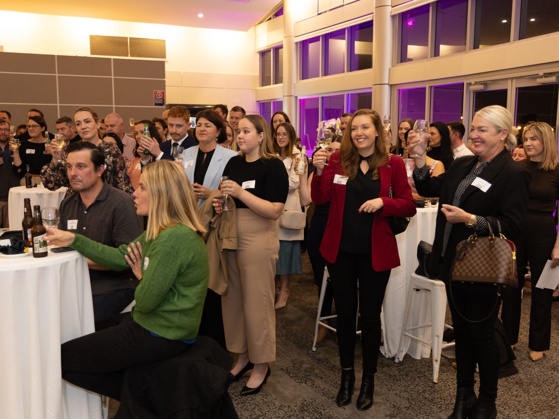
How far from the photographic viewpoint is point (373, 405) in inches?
112

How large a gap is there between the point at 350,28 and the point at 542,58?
5857mm

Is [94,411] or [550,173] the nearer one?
[94,411]

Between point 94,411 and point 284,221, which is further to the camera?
point 284,221

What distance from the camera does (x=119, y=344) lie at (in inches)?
86.0

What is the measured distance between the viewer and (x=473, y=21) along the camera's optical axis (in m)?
8.04

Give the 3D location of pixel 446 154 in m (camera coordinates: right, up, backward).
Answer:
(1.46, 0.48, -4.28)

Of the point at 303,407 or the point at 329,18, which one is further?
the point at 329,18

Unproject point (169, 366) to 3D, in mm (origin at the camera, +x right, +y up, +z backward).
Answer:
(-486, -694, -2171)

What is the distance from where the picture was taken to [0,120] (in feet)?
21.1

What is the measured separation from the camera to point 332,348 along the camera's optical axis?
374cm

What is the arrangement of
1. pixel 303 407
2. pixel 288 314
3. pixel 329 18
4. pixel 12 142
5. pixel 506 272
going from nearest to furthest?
pixel 506 272 < pixel 303 407 < pixel 288 314 < pixel 12 142 < pixel 329 18

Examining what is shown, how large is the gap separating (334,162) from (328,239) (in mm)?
466

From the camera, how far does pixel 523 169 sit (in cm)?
237

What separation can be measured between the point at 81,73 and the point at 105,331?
10.9 m

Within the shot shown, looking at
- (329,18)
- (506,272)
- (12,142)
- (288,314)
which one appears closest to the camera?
(506,272)

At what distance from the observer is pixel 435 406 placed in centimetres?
284

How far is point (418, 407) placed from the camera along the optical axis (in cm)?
283

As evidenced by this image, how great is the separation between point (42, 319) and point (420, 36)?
8942 mm

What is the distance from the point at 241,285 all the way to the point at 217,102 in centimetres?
1252

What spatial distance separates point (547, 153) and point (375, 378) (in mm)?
1979

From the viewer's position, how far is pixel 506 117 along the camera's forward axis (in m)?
2.40

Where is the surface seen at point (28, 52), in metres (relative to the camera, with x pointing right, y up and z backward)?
(-6.43, 4.02, -12.60)
